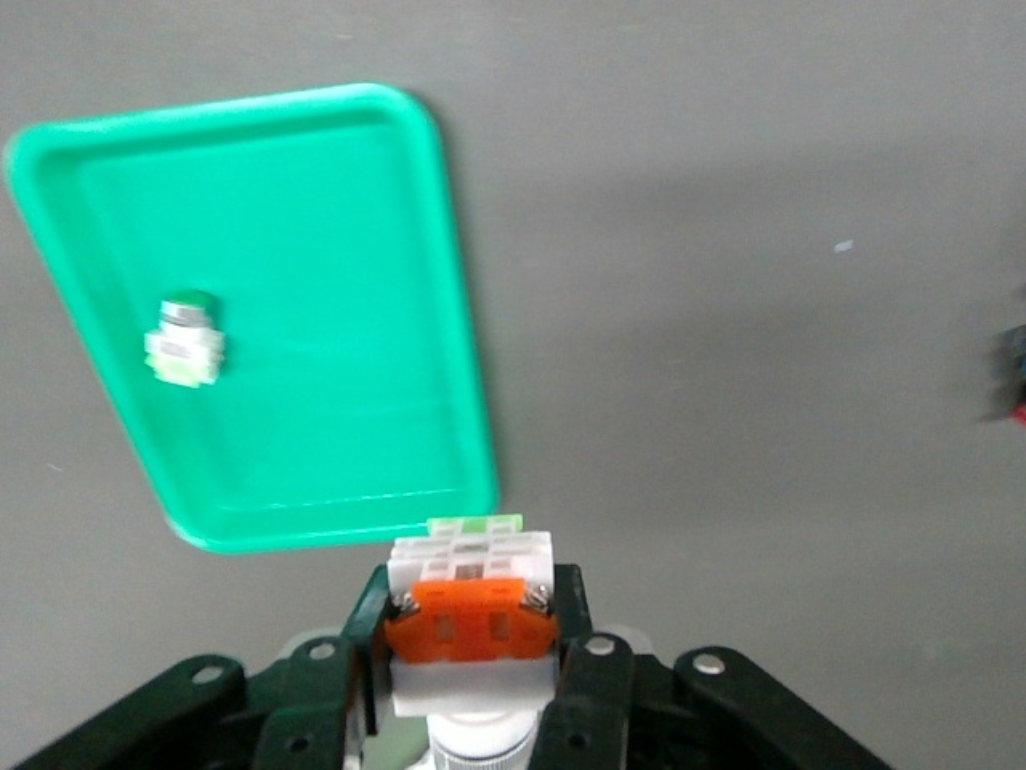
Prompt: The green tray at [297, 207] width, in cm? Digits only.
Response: 26.6

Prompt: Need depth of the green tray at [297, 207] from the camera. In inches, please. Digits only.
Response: 16.1

